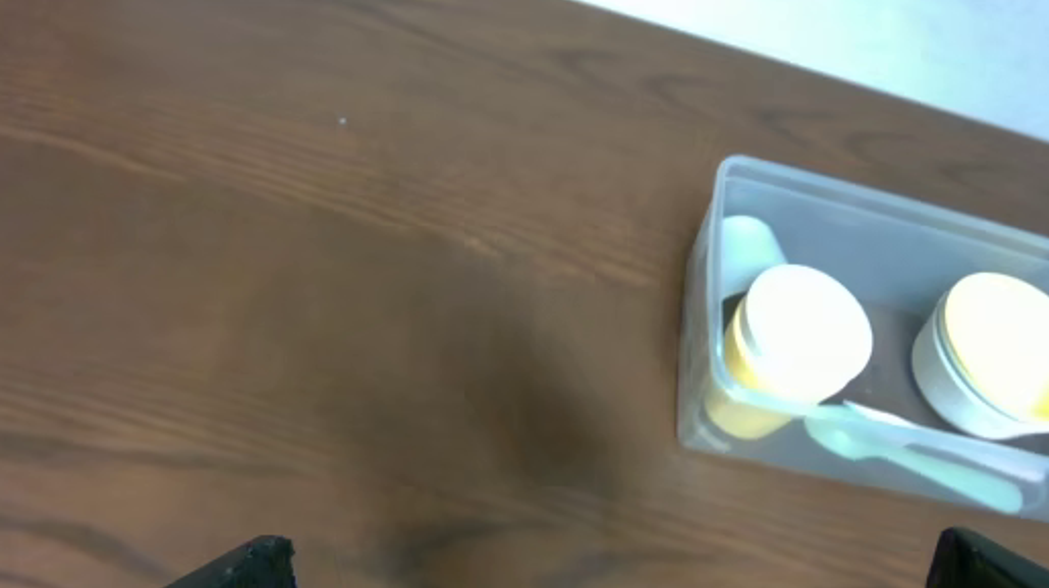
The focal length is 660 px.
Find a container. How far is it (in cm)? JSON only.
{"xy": [895, 247], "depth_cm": 48.1}
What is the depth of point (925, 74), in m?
0.669
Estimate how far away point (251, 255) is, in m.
0.427
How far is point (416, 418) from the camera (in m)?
0.396
